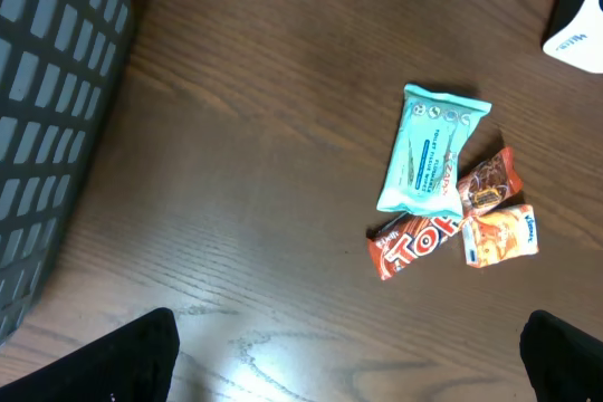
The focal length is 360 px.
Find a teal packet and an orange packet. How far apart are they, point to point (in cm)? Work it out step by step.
Teal packet: at (442, 116), depth: about 34.6 cm
Orange packet: at (499, 232), depth: about 37.1 cm
Gap in the image plane: about 13.1 cm
Depth gap = 37.1 - 34.6 = 2.5 cm
Straight-line distance = sqrt(gap in the image plane^2 + depth gap^2) = sqrt(13.1^2 + 2.5^2) = 13.3 cm
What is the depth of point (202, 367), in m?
0.359
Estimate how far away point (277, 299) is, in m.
0.367
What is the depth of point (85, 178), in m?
0.328
